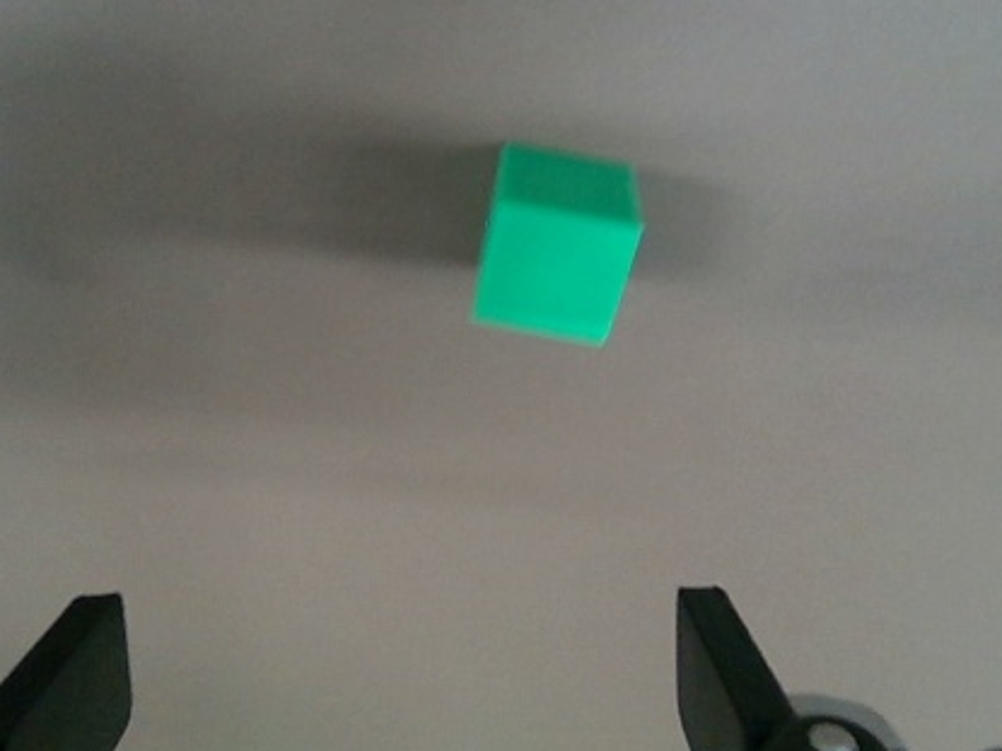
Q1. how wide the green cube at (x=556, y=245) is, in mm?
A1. Roughly 36 millimeters.

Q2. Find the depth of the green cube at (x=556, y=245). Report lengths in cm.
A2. Roughly 22.9 centimeters.

